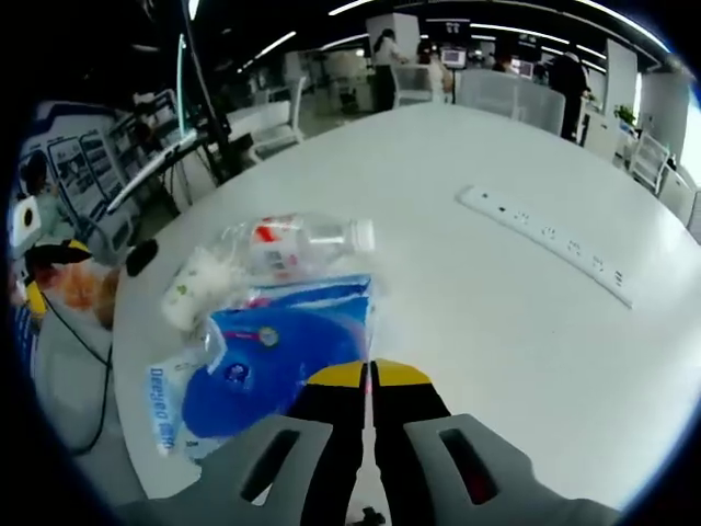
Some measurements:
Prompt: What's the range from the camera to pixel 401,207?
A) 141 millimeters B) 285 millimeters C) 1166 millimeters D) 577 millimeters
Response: B

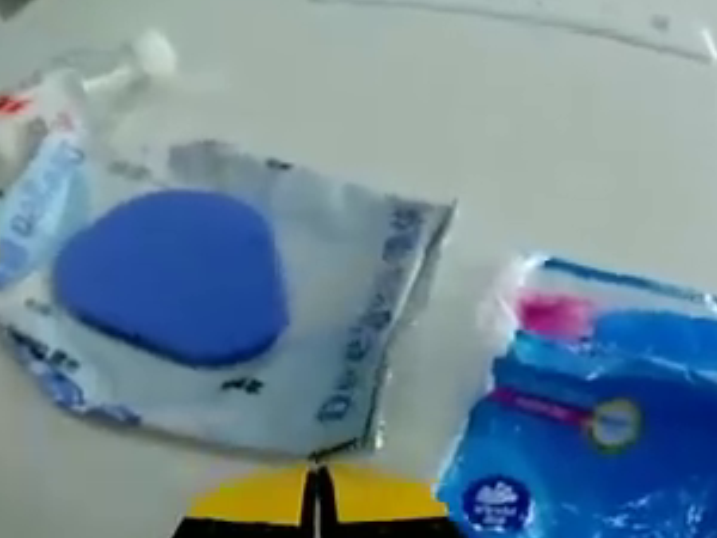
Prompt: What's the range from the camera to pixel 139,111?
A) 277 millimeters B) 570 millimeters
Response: A

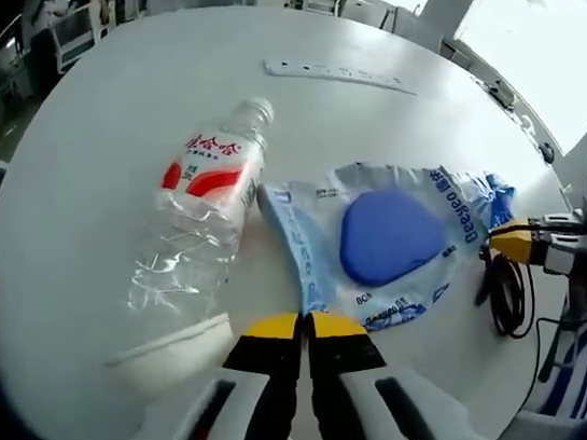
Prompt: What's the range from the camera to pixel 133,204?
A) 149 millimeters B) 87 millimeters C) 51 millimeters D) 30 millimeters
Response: A

